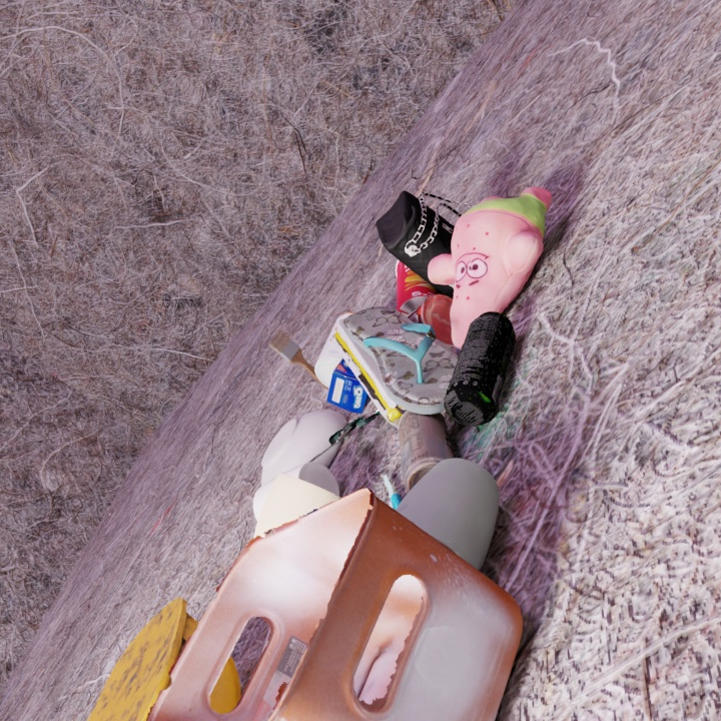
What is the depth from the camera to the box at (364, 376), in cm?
113.1
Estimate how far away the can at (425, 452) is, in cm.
93.9
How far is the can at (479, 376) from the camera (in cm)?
96.2
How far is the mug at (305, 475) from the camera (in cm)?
119.7
